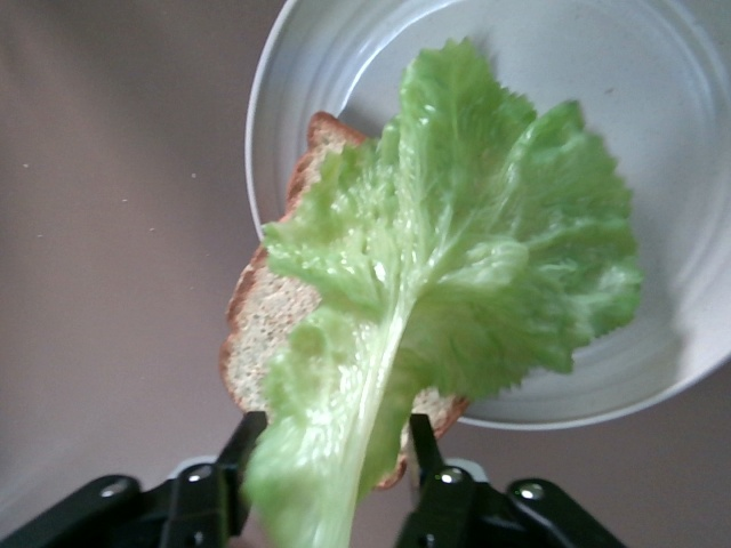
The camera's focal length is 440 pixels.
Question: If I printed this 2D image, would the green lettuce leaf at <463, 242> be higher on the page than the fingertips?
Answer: Yes.

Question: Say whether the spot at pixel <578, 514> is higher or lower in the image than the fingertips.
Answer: Lower.

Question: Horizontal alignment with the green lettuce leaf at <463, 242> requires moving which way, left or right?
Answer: Right.

